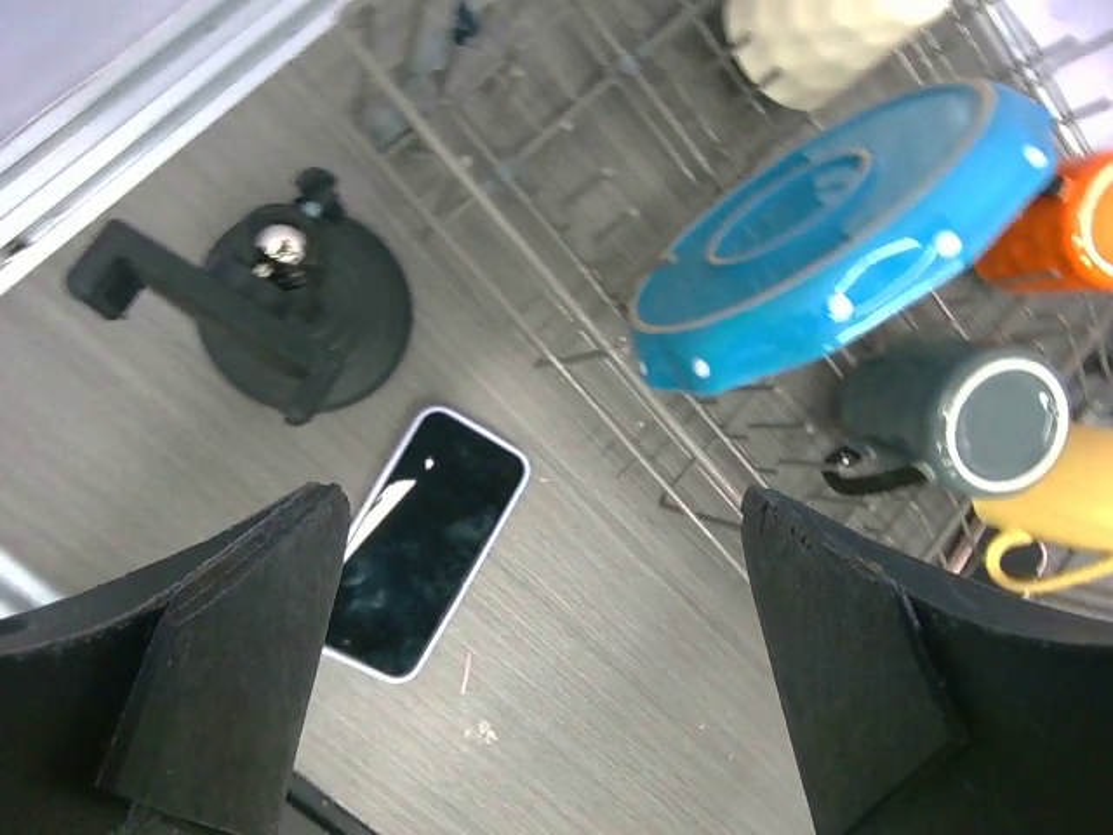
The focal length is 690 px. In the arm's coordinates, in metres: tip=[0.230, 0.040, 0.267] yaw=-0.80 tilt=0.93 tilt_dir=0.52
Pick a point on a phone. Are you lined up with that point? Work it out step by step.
Phone: pixel (426, 526)
Going straight down, the gripper lands at: (409, 457)
Offset right in the image: about 0.010 m
Offset up in the image: about -0.039 m
Image right, in the arm's axes = (cos(yaw), sin(yaw)) = (cos(-0.80), sin(-0.80)) = (0.697, -0.717)
Image up, in the arm's axes = (-sin(yaw), cos(yaw)) = (0.717, 0.697)
Move = offset right * image right + offset up * image up = 0.010 * (0.697, -0.717) + (-0.039) * (0.717, 0.697) = (-0.021, -0.034) m
Goal = tip + move = (0.230, 0.040) + (-0.021, -0.034) = (0.209, 0.006) m
Length of the move = sqrt((-0.021)^2 + (-0.034)^2) = 0.040 m
Lined up (within 0.02 m)? 0.040 >= 0.02, so no
